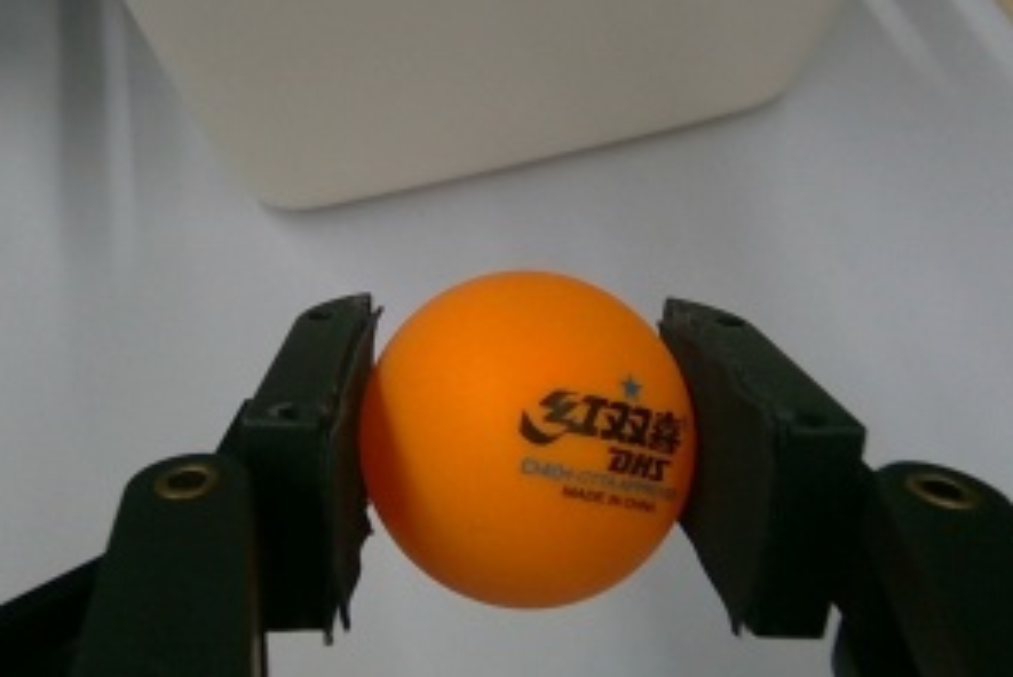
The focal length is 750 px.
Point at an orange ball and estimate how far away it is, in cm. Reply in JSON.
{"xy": [527, 438], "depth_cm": 6.3}
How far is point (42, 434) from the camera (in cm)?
26.9
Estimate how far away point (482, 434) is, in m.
0.06
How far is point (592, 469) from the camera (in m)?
0.06
